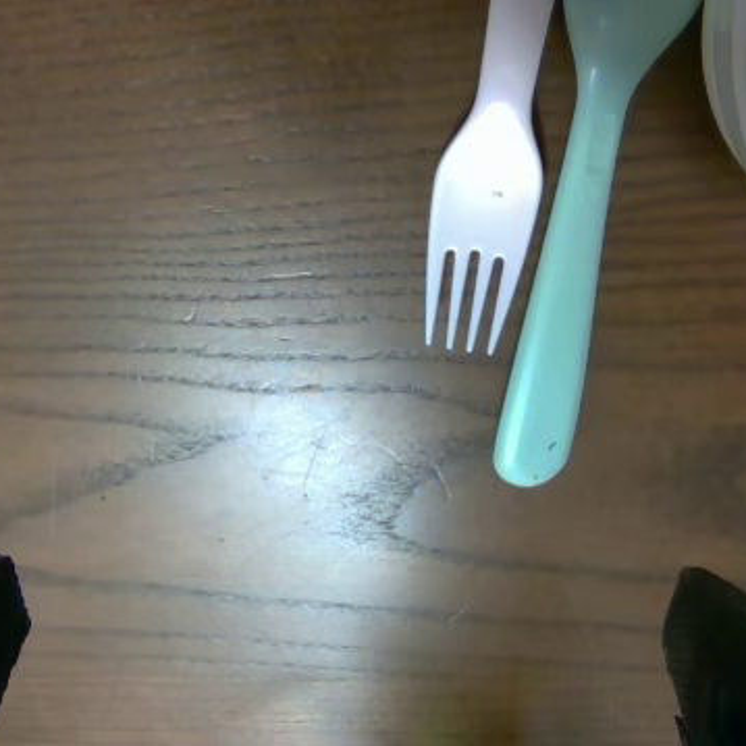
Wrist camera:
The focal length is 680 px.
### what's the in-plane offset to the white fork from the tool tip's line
Just 3.6 cm to the right and 4.9 cm up.

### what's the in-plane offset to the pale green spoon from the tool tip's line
Just 6.2 cm to the right and 7.8 cm up.

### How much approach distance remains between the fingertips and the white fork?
9.0 cm more.

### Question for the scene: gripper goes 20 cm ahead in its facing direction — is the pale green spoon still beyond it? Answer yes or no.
No

